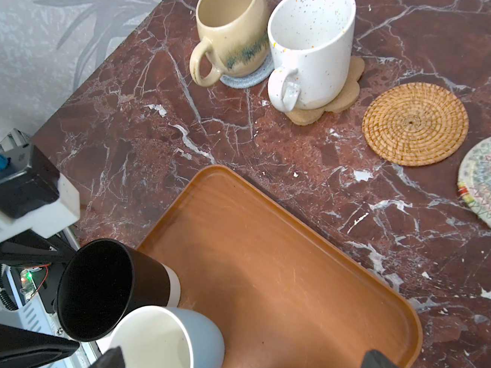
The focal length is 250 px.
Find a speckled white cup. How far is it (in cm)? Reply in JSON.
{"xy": [311, 23], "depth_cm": 31.1}
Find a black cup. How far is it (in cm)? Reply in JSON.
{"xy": [114, 281], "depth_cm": 29.9}
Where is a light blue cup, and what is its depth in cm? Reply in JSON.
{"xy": [169, 341], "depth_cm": 27.6}
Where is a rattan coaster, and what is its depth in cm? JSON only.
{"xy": [416, 117], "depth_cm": 30.0}
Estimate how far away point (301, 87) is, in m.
0.296
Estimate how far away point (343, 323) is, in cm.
25.9
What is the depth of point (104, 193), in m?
0.417
